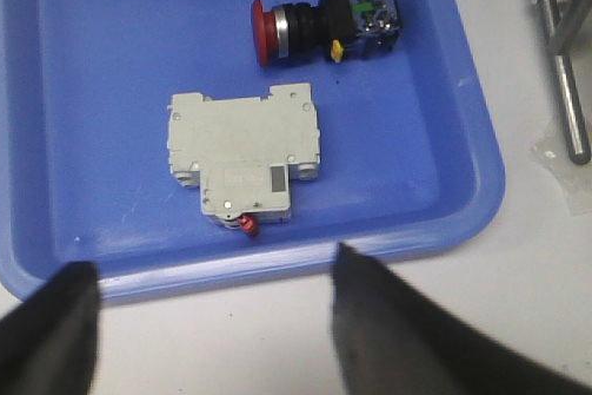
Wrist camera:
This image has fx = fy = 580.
The white block located at (245, 153) measures 3 inches across.
The camera's distance to the button located at (321, 24) comes out to 12 inches.
